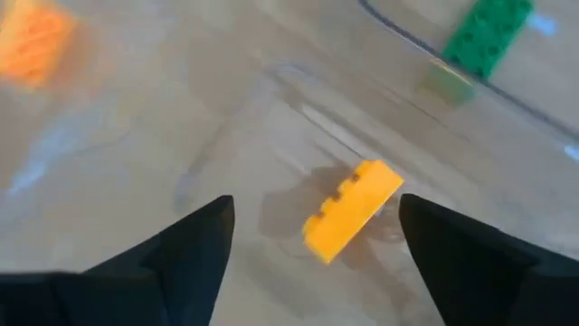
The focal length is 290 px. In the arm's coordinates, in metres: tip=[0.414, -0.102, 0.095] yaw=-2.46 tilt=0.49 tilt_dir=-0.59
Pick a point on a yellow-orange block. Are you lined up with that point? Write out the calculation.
Yellow-orange block: at (352, 210)
Spot straight below the gripper: (325, 202)
Offset right in the image ≈ 0.016 m
Offset up in the image ≈ -0.003 m
Image right, in the arm's axes = (cos(yaw), sin(yaw)) = (cos(-2.46), sin(-2.46)) = (-0.777, -0.630)
Image up, in the arm's axes = (-sin(yaw), cos(yaw)) = (0.630, -0.777)
Move = offset right × image right + offset up × image up = 0.016 × (-0.777, -0.630) + (-0.003) × (0.630, -0.777) = (-0.014, -0.008) m
New position = tip + move = (0.414, -0.102) + (-0.014, -0.008) = (0.400, -0.110) m
Distance to move = √((-0.014)² + (-0.008)²) = 0.016 m
Lined up (within 0.02 m)? 0.016 < 0.02, so yes
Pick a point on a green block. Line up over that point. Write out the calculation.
Green block: at (489, 36)
Spot straight below the gripper: (325, 202)
Offset right in the image ≈ 0.111 m
Offset up in the image ≈ 0.112 m
Image right, in the arm's axes = (cos(yaw), sin(yaw)) = (cos(-2.46), sin(-2.46)) = (-0.777, -0.630)
Image up, in the arm's axes = (-sin(yaw), cos(yaw)) = (0.630, -0.777)
Move = offset right × image right + offset up × image up = 0.111 × (-0.777, -0.630) + 0.112 × (0.630, -0.777) = (-0.016, -0.157) m
New position = tip + move = (0.414, -0.102) + (-0.016, -0.157) = (0.398, -0.259) m
Distance to move = √((-0.016)² + (-0.157)²) = 0.158 m
Lined up before the move (within 0.02 m)? 0.158 ≥ 0.02, so no
